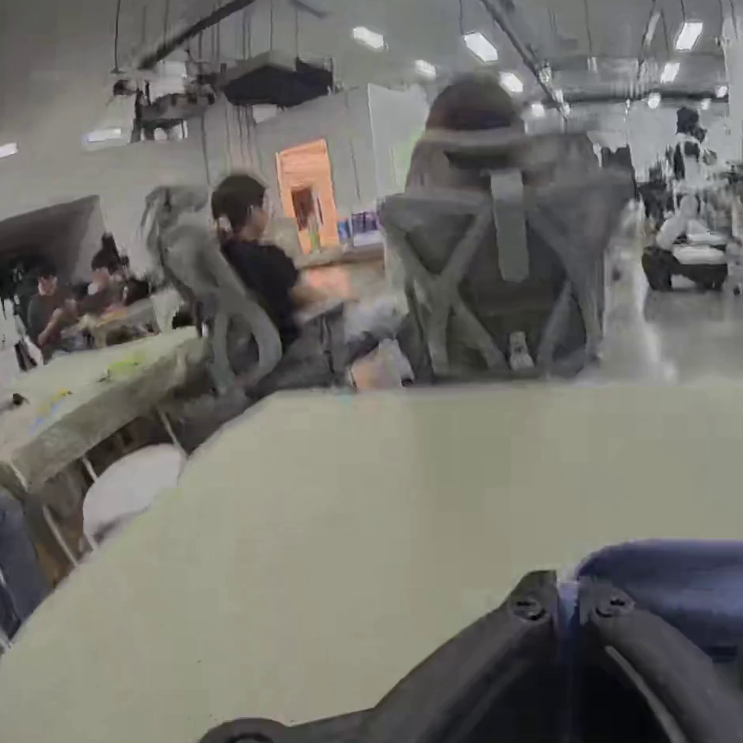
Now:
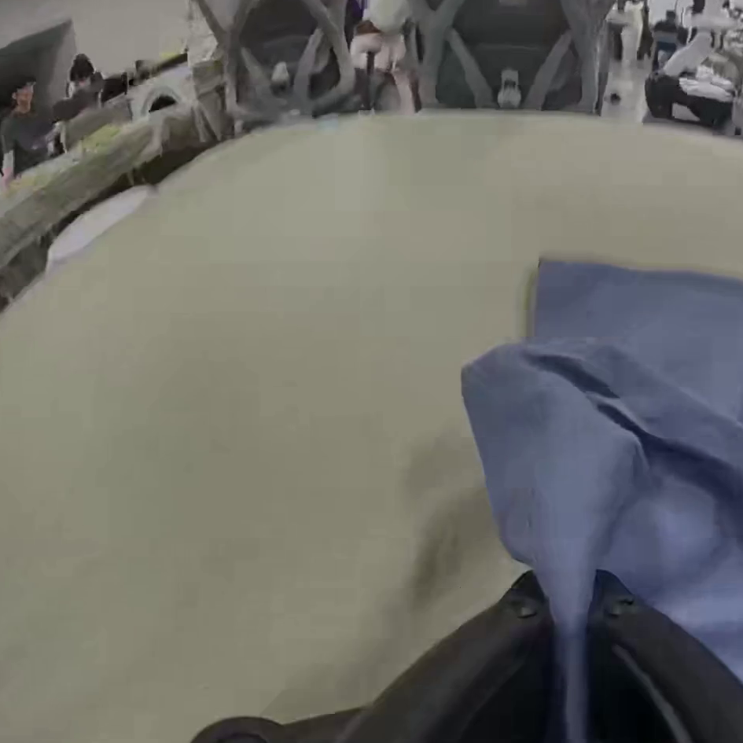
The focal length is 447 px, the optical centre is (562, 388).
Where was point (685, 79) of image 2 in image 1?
[678, 247]
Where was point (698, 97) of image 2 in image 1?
[694, 264]
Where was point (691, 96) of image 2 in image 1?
[687, 265]
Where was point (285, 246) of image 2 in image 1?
[328, 635]
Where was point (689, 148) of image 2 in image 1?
[695, 418]
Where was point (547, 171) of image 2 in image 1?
[558, 511]
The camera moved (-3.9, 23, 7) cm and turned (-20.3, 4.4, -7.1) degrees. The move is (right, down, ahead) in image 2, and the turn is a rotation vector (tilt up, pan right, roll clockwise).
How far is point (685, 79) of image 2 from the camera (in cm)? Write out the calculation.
In image 1: (678, 247)
Lens distortion: too large to triangulate
Depth by eye ≈ 288.7 cm
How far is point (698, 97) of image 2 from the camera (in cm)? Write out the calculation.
In image 1: (694, 264)
Lens distortion: too large to triangulate
Depth by eye ≈ 288.6 cm
